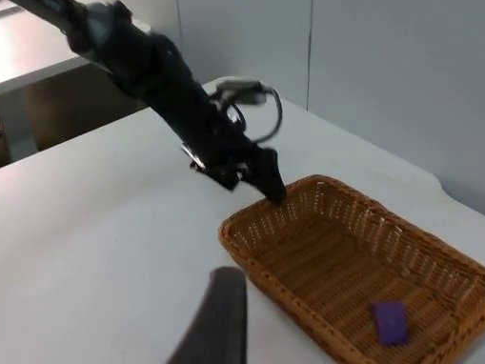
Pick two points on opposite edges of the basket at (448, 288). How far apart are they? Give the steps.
Actual span ≈ 29.8 cm
Opposite edges: (241, 210), (466, 348)
Span in pixels = √((466 - 241)² + (348 - 210)²) = 264 px
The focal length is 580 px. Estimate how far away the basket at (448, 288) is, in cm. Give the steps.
Distance = focal length · actual span / span in pixels = 580 · 29.8 / 264 = 65.5 cm
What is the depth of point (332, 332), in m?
0.587
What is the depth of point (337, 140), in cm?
98.9
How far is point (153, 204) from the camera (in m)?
0.864
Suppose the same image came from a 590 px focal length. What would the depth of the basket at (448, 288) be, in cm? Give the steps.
Distance = focal length · actual span / span in pixels = 590 · 29.8 / 264 = 66.6 cm
